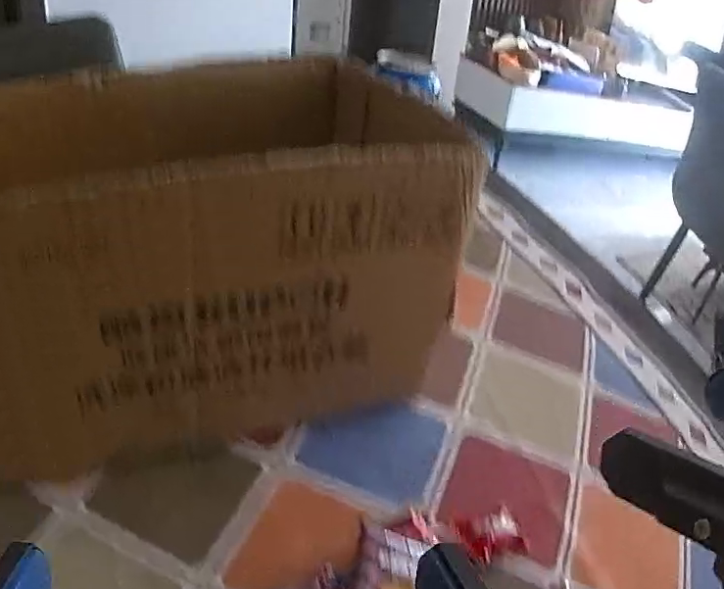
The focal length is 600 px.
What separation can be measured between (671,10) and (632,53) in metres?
0.425

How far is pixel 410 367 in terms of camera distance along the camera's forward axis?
0.992 feet

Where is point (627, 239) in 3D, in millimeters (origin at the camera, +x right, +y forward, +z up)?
(1035, 2179, 241)

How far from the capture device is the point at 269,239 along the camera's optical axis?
21.8 cm

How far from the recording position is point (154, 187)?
185 millimetres

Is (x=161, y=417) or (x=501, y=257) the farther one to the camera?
(x=501, y=257)

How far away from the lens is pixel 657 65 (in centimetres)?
284.8

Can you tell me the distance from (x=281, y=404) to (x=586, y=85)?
2499 millimetres

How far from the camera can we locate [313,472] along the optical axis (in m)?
0.281

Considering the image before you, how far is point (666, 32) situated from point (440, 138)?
10.795 feet

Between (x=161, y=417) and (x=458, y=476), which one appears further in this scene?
(x=458, y=476)

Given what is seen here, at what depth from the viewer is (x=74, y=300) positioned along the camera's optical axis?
19.6 cm

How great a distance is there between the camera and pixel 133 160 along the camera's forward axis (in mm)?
315

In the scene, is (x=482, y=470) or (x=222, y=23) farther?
(x=222, y=23)

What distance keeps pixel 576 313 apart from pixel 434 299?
0.198m

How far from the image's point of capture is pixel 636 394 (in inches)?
14.54

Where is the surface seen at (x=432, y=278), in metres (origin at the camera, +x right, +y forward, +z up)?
(0.031, 0.267, 0.007)
